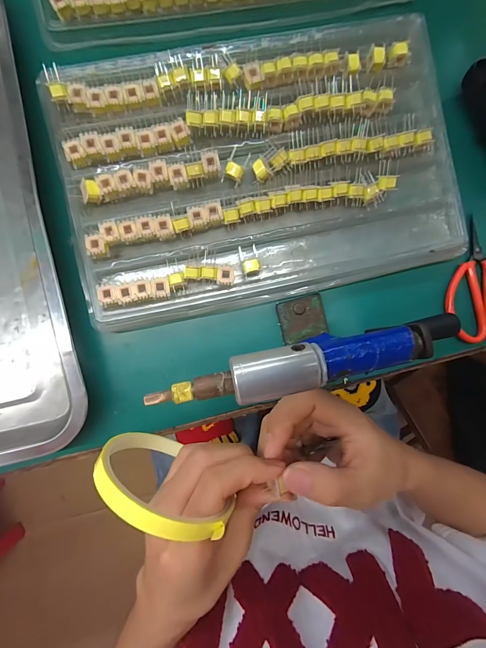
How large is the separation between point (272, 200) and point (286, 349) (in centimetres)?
14.7

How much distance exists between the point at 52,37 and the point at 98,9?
1.74 inches

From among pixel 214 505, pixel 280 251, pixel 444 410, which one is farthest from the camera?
pixel 444 410

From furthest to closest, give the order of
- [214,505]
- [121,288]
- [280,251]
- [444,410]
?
[444,410], [280,251], [121,288], [214,505]

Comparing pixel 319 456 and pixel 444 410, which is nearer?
pixel 319 456

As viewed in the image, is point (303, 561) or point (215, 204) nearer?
point (215, 204)

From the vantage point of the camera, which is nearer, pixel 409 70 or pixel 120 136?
pixel 120 136

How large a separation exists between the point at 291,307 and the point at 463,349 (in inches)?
6.83

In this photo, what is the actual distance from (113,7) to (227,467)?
1.201ft

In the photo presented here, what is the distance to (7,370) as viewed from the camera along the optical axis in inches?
10.05

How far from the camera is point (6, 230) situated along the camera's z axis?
10.26 inches

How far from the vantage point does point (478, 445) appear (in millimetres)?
565

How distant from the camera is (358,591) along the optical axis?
0.24 metres

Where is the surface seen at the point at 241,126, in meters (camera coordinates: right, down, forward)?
(0.000, -0.159, 0.253)

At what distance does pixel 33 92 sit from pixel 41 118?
0.02m

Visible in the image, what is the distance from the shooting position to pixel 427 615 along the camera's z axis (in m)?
0.21

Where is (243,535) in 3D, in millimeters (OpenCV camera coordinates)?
(1, 140, 197)

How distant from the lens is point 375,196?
0.850ft

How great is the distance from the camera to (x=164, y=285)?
0.24 m

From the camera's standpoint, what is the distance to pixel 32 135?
0.24 m

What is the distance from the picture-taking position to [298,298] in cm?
27.3

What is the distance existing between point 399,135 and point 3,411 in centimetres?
40.0

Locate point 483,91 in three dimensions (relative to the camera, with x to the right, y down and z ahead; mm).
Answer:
(222, -213, 282)
